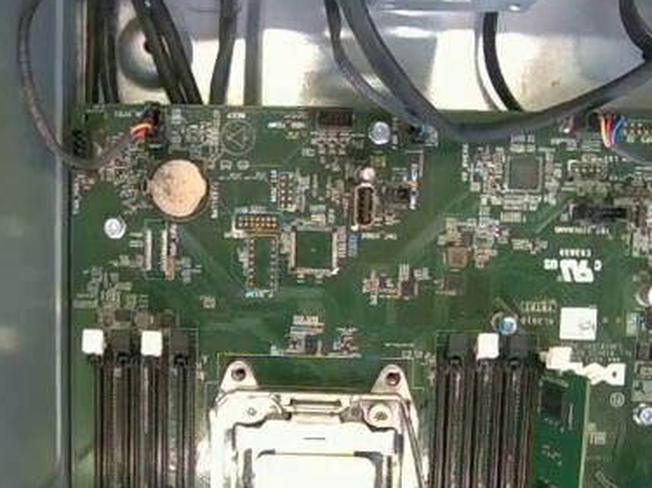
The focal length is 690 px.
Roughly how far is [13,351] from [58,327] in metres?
0.037

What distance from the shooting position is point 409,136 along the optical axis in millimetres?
254

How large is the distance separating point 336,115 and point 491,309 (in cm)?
8.9

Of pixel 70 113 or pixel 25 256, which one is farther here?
pixel 70 113

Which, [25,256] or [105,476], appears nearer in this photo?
[25,256]

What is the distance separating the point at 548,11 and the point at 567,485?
17.0 centimetres

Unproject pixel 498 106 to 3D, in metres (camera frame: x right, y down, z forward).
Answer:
(0.063, -0.050, 0.269)

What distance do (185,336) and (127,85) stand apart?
0.101m

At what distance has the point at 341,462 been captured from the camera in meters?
0.241

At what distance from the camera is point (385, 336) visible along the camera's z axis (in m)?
0.251

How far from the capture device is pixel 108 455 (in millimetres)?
243

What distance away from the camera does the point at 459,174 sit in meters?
0.255

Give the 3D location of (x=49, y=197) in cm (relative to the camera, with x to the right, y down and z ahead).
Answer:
(-9.5, -1.6, 23.3)

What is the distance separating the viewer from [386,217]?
253 millimetres

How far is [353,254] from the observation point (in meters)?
0.251

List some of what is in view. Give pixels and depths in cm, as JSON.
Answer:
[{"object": "cpu cover", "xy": [315, 408], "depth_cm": 24.4}]

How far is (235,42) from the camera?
0.266 m
